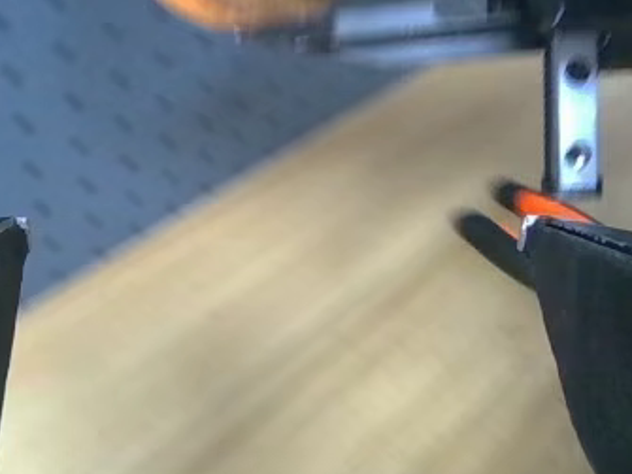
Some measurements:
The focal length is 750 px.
Is the spot at (x=555, y=257) or the spot at (x=80, y=465) the nearer one?
=> the spot at (x=555, y=257)
Depth to the spot at (x=346, y=450), please.
=> 316 mm
What distance separates the spot at (x=200, y=425) from the spot at (x=51, y=108)?
=> 151 mm
